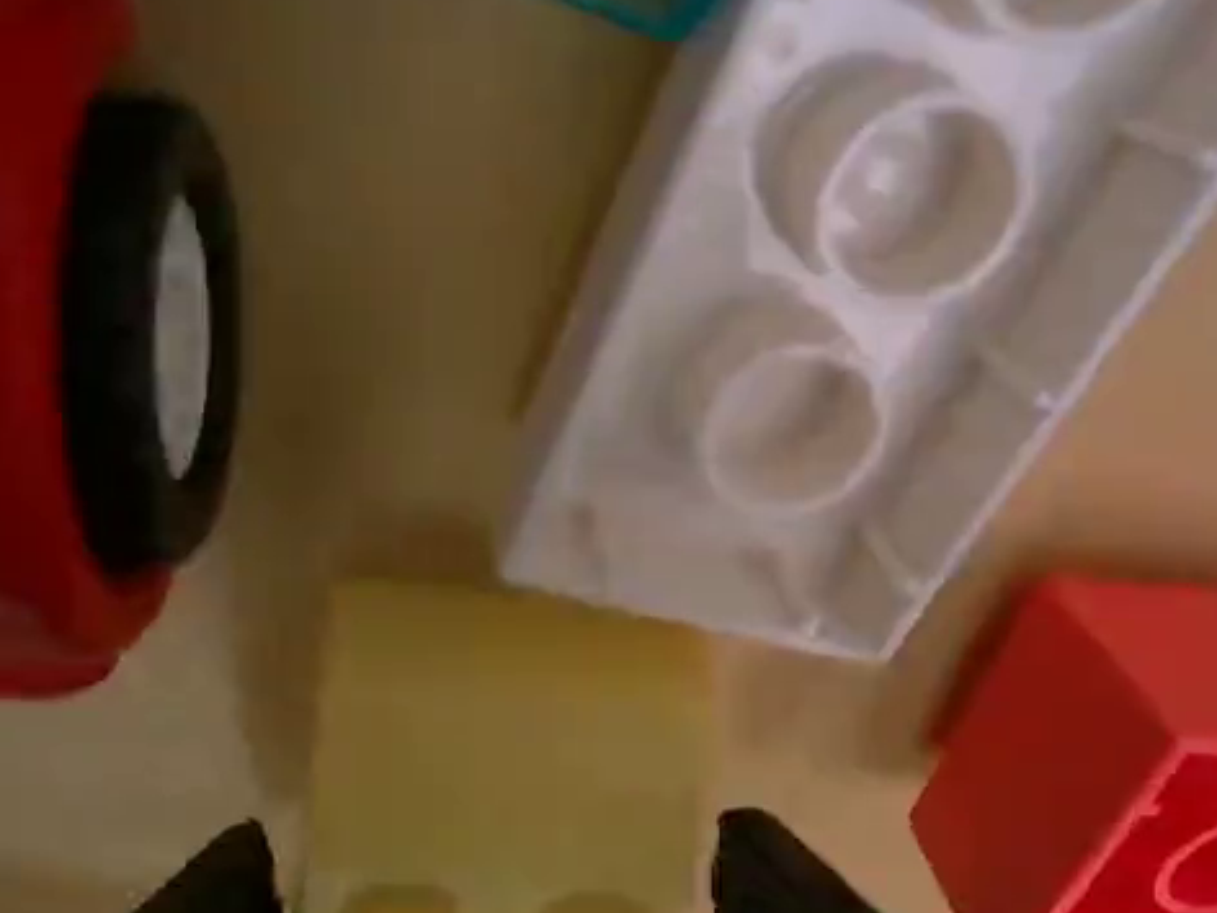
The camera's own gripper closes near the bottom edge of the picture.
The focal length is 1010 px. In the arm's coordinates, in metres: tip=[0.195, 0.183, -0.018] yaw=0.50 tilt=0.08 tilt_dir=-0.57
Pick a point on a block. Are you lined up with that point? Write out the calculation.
Block: pixel (514, 756)
Going straight down, the gripper lands at: (501, 870)
Offset right in the picture ≈ 0.000 m
Offset up in the picture ≈ 0.021 m
Picture right, in the arm's axes = (cos(yaw), sin(yaw)) = (cos(0.50), sin(0.50)) = (0.878, 0.479)
Picture up, in the arm's axes = (-sin(yaw), cos(yaw)) = (-0.479, 0.878)
Move = offset right · picture right + offset up · picture up = 0.000 · (0.878, 0.479) + 0.021 · (-0.479, 0.878) = (-0.010, 0.018) m
Goal = tip + move = (0.195, 0.183) + (-0.010, 0.018) = (0.185, 0.201) m
Length of the move = √((-0.010)² + 0.018²) = 0.021 m
Lined up (within 0.02 m)? 0.021 ≥ 0.02, so no
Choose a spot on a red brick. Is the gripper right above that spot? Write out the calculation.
Red brick: pixel (1042, 756)
Going straight down, the gripper lands at: (501, 870)
Offset right in the picture ≈ 0.046 m
Offset up in the picture ≈ 0.016 m
Picture right, in the arm's axes = (cos(yaw), sin(yaw)) = (cos(0.50), sin(0.50)) = (0.878, 0.479)
Picture up, in the arm's axes = (-sin(yaw), cos(yaw)) = (-0.479, 0.878)
Move = offset right · picture right + offset up · picture up = 0.046 · (0.878, 0.479) + 0.016 · (-0.479, 0.878) = (0.033, 0.036) m
Goal = tip + move = (0.195, 0.183) + (0.033, 0.036) = (0.228, 0.219) m
Length of the move = √(0.033² + 0.036²) = 0.049 m
Lined up (within 0.02 m)? 0.049 ≥ 0.02, so no
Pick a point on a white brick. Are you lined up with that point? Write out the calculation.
White brick: pixel (656, 499)
Going straight down, the gripper lands at: (501, 870)
Offset right in the picture ≈ 0.011 m
Offset up in the picture ≈ 0.041 m
Picture right, in the arm's axes = (cos(yaw), sin(yaw)) = (cos(0.50), sin(0.50)) = (0.878, 0.479)
Picture up, in the arm's axes = (-sin(yaw), cos(yaw)) = (-0.479, 0.878)
Move = offset right · picture right + offset up · picture up = 0.011 · (0.878, 0.479) + 0.041 · (-0.479, 0.878) = (-0.010, 0.041) m
Goal = tip + move = (0.195, 0.183) + (-0.010, 0.041) = (0.185, 0.224) m
Length of the move = √((-0.010)² + 0.041²) = 0.042 m
Lined up (within 0.02 m)? 0.042 ≥ 0.02, so no
